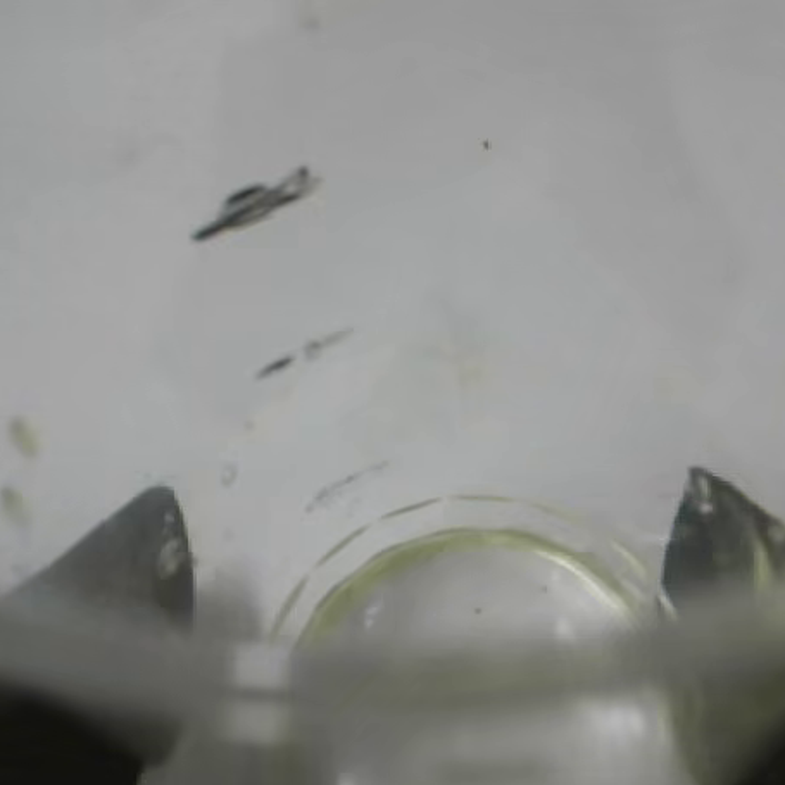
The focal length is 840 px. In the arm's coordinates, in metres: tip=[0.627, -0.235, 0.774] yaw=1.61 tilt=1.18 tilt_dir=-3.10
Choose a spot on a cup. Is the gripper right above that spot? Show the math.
Cup: pixel (473, 587)
Spot straight below the gripper: (431, 584)
Gap right in the image ≈ 0.006 m
Gap up in the image ≈ 0.001 m
Image right, in the arm's axes = (cos(yaw), sin(yaw)) = (cos(1.61), sin(1.61)) = (-0.039, 0.999)
Image up, in the arm's axes = (-sin(yaw), cos(yaw)) = (-0.999, -0.039)
Move = gap right × image right + gap up × image up = 0.006 × (-0.039, 0.999) + 0.001 × (-0.999, -0.039) = (-0.001, 0.006) m
Goal = tip + move = (0.627, -0.235) + (-0.001, 0.006) = (0.626, -0.229) m
Distance to move = √((-0.001)² + 0.006²) = 0.006 m
Lined up (within 0.02 m)? 0.006 < 0.02, so yes
